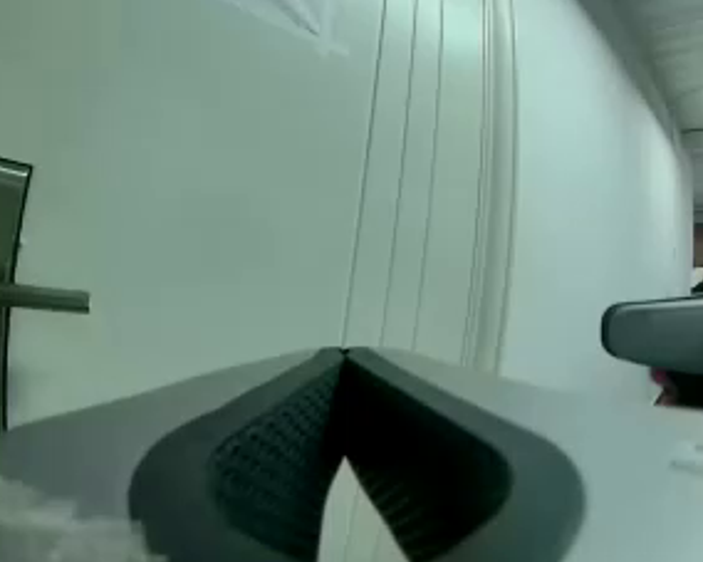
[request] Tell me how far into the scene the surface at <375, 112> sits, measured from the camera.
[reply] 56.4 cm
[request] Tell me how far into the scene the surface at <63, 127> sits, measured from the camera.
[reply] 31.9 cm
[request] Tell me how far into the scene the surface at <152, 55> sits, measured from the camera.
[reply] 35.4 cm
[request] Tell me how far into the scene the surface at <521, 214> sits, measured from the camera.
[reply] 82.4 cm
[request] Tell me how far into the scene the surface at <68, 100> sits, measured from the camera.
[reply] 31.4 cm
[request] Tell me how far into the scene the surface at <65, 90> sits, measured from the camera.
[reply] 30.9 cm
